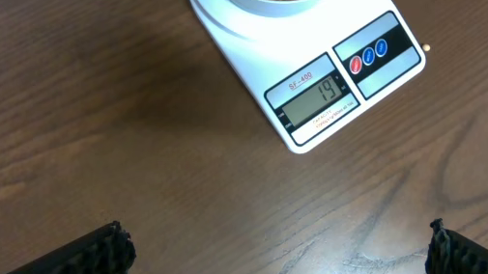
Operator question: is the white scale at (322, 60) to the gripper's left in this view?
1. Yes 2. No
2
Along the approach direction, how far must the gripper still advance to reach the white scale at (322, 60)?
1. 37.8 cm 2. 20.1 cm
2
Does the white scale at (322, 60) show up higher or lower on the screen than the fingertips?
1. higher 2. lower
1
